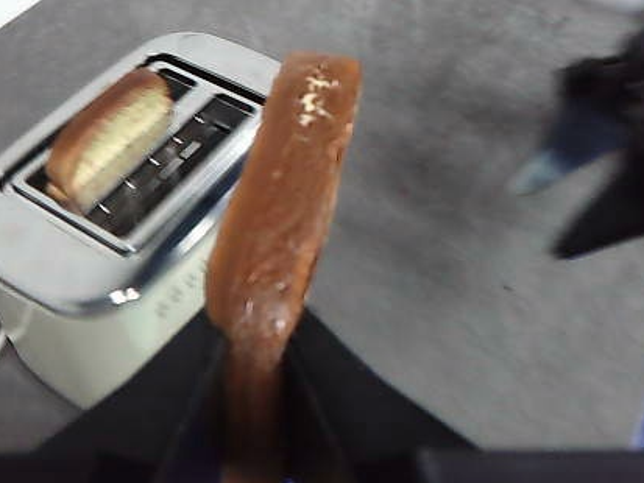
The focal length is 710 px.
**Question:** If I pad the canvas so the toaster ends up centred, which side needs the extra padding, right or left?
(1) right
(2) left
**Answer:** (2)

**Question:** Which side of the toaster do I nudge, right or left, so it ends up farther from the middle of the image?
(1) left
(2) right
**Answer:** (2)

